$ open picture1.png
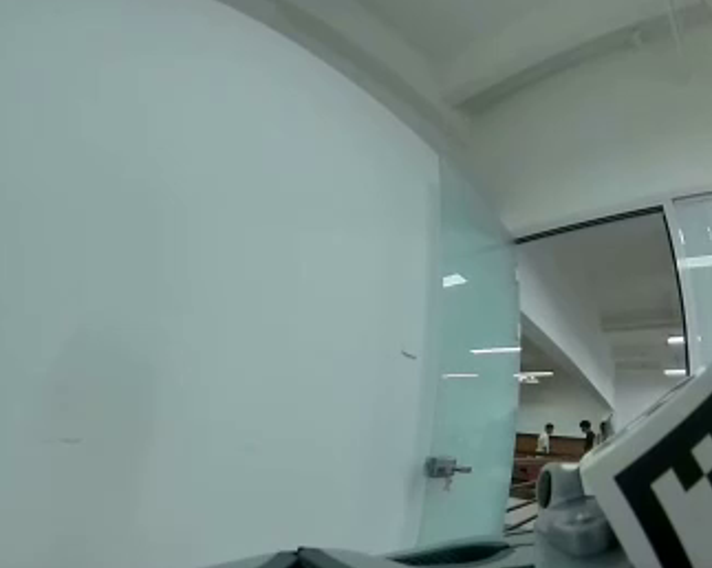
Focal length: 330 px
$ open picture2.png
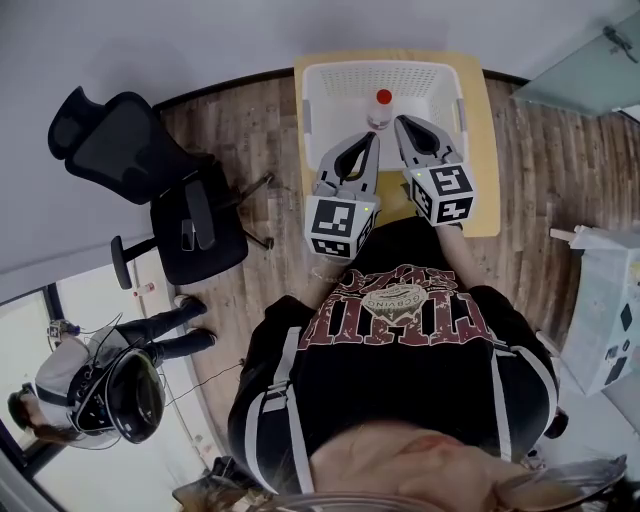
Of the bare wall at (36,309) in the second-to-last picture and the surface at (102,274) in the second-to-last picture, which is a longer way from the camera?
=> the surface at (102,274) in the second-to-last picture
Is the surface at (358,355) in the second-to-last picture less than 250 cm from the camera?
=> yes
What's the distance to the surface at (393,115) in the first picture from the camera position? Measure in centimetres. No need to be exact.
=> 160 cm
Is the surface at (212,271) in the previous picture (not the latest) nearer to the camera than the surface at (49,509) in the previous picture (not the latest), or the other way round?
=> the surface at (49,509) in the previous picture (not the latest)
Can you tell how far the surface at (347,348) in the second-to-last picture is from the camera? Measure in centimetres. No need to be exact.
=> 105 cm
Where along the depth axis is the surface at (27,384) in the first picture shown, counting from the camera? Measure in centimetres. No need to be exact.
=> 44 cm
